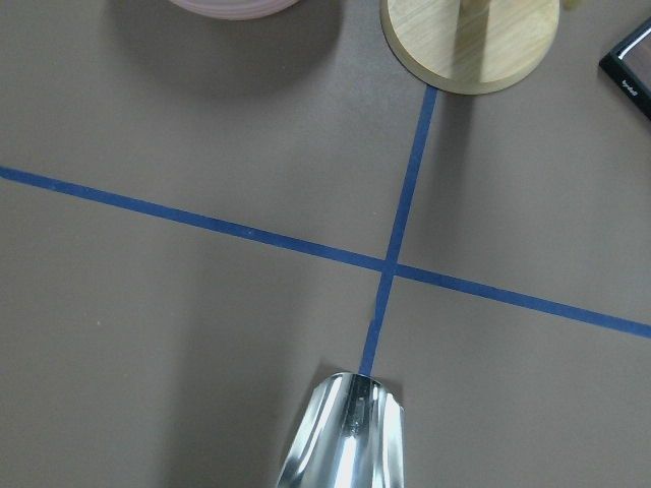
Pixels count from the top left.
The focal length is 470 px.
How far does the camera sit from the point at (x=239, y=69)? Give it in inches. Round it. 16
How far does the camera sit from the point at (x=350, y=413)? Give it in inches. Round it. 14
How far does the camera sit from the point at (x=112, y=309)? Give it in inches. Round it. 15
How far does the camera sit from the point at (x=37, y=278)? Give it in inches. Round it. 15
